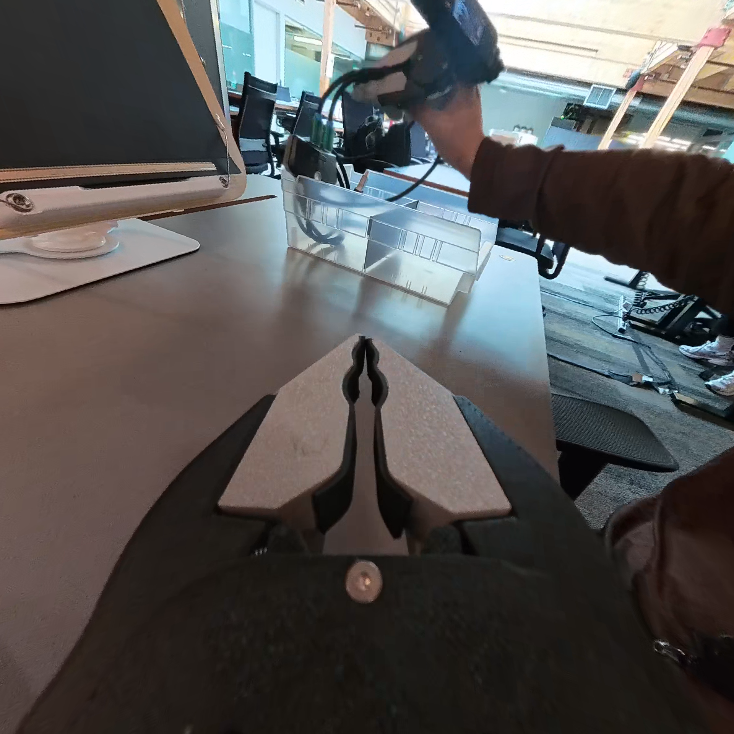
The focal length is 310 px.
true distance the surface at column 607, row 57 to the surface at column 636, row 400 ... 6.47 m
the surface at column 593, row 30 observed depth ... 4.71 m
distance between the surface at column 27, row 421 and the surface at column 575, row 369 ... 2.19 m
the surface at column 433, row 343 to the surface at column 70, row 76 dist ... 0.38 m
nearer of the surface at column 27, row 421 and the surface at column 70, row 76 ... The surface at column 27, row 421
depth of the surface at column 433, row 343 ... 0.34 m
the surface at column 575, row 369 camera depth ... 1.83 m
